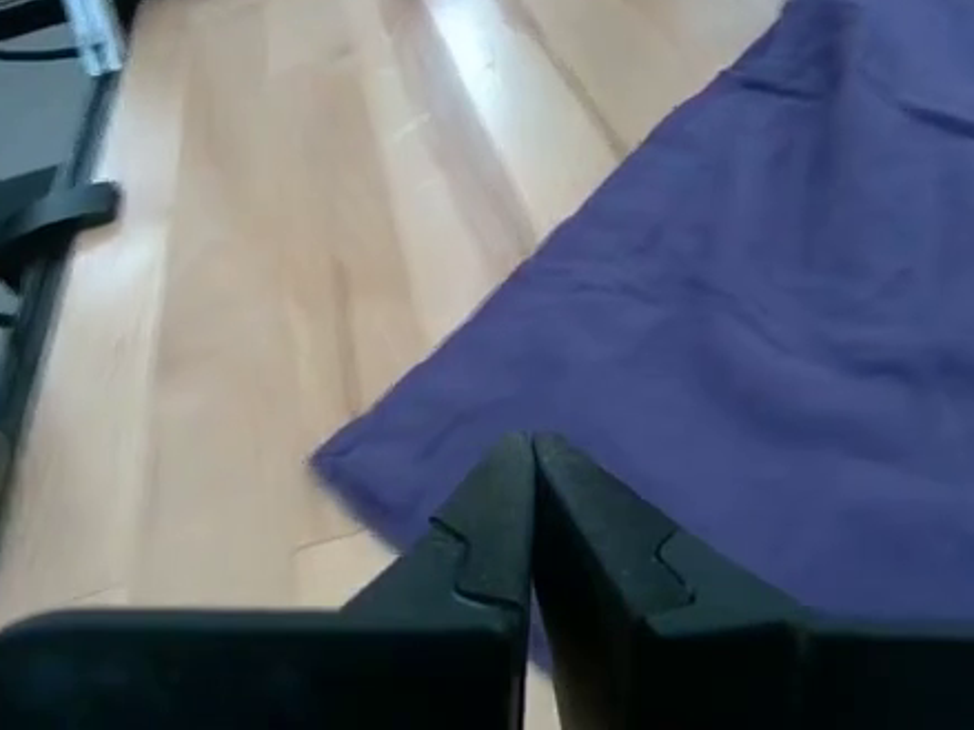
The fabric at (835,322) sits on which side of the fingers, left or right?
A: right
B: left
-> A: right
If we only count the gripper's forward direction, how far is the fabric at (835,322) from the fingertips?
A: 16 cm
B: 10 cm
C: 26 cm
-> B: 10 cm
